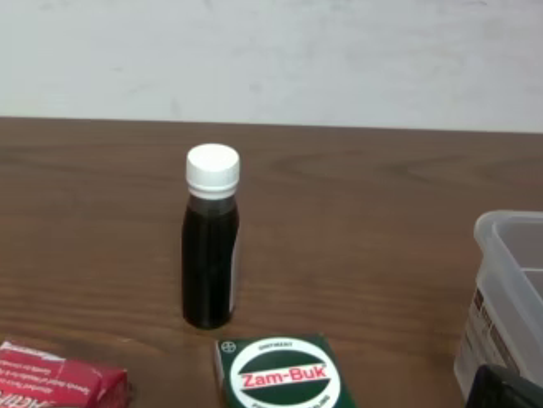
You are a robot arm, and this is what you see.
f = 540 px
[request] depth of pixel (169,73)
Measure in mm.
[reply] Roughly 584 mm.
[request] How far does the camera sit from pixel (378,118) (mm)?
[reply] It's 624 mm away.
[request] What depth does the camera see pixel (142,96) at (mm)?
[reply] That's 596 mm.
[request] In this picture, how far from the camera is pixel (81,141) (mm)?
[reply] I'd estimate 561 mm.
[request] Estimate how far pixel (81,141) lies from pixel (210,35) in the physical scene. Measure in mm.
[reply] roughly 179 mm
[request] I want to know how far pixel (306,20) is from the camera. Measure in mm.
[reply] It's roughly 563 mm from the lens.
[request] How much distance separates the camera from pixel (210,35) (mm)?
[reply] Close to 565 mm.
